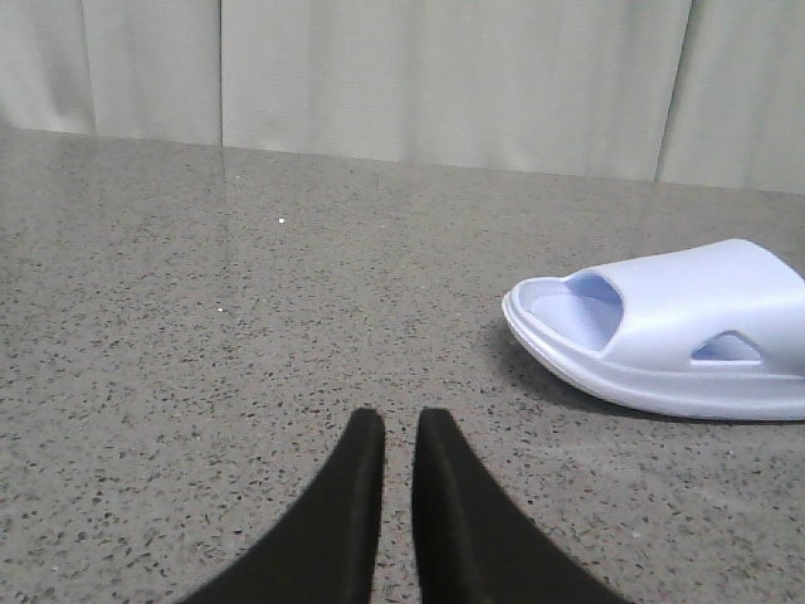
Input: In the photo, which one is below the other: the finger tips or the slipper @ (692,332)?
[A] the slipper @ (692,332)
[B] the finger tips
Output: [B]
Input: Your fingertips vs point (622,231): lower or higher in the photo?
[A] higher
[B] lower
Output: [B]
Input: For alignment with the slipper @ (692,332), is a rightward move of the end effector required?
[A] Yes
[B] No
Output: [A]
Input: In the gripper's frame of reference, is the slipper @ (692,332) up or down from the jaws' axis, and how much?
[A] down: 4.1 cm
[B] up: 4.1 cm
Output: [A]
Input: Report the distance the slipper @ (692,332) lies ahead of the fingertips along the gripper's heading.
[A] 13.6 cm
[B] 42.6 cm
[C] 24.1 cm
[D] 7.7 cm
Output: [A]
